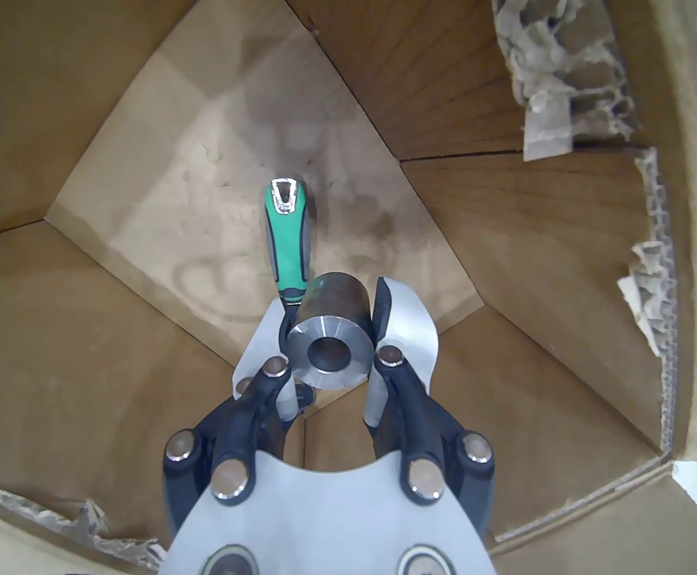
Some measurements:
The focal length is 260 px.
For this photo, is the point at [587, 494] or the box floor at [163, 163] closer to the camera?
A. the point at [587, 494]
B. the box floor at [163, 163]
A
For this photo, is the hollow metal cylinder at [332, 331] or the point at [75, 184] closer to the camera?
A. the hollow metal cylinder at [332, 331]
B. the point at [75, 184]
A
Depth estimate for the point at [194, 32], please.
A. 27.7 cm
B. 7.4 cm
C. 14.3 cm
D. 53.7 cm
C
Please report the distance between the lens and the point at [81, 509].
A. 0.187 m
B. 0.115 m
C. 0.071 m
B
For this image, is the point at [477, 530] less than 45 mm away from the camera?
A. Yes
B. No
B
